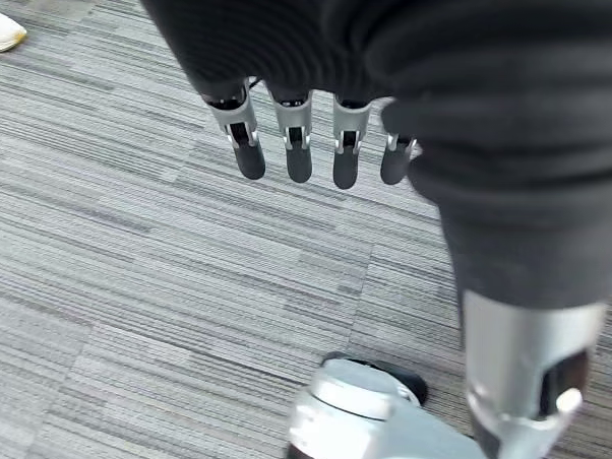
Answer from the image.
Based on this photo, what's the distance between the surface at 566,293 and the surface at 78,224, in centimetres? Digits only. 69.7
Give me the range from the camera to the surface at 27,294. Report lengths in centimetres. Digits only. 52.8
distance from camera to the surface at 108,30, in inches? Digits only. 31.0
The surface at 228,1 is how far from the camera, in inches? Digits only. 2.7
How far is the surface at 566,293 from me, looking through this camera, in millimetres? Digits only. 59
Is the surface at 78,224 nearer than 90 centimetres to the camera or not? yes
